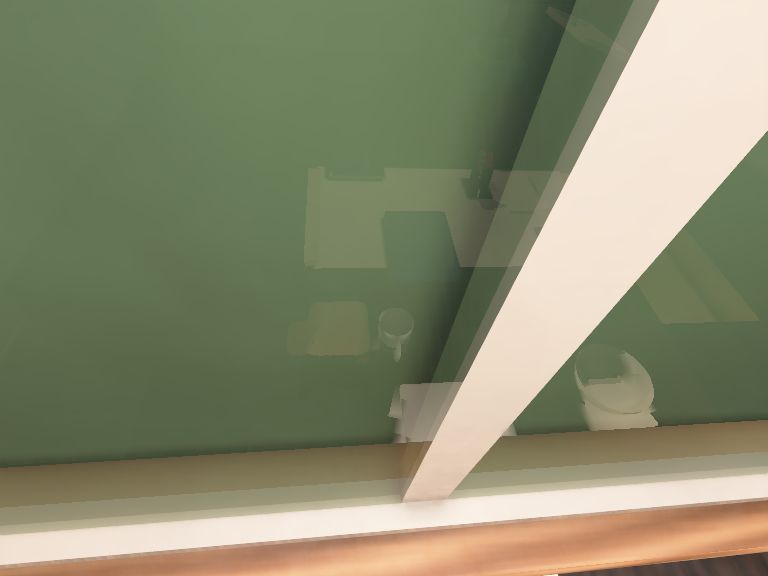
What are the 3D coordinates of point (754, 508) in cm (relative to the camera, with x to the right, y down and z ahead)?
(54.4, 32.4, 58.8)

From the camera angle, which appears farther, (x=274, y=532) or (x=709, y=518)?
(x=709, y=518)

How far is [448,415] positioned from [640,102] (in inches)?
9.35

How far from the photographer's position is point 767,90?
119mm

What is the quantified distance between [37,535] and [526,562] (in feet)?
1.97

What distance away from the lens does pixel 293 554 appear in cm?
50.8

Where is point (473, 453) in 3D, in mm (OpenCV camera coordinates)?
(85, 158, 382)

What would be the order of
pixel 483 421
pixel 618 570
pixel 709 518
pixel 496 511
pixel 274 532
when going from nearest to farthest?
pixel 483 421, pixel 274 532, pixel 496 511, pixel 709 518, pixel 618 570

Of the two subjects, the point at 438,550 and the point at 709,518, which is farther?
the point at 709,518

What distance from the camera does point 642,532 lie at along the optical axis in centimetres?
55.6

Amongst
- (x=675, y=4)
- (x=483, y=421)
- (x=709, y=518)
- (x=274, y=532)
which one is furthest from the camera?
(x=709, y=518)

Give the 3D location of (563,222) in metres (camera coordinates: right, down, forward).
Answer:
(0.069, -0.025, 0.155)

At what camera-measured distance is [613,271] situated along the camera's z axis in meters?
0.18

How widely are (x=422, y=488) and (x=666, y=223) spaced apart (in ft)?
1.36

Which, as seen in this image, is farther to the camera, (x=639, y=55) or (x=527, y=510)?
(x=527, y=510)

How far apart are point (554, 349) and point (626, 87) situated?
15.4 cm

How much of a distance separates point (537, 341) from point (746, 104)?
0.447 feet

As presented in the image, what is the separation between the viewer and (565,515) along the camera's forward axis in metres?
0.54

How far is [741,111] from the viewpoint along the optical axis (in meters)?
0.12

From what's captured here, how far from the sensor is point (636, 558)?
1.760ft

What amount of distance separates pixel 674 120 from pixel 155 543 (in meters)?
0.62

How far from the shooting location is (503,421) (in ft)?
1.05

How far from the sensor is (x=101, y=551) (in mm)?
470
